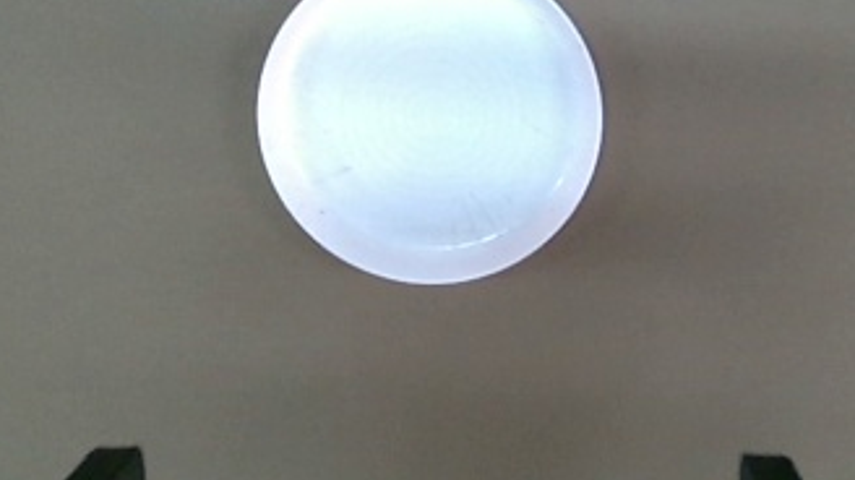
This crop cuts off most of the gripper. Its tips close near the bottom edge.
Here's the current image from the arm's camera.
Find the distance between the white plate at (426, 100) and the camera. Approx. 55.5 cm
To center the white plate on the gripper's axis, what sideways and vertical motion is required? 3.5 cm to the left, 2.0 cm up
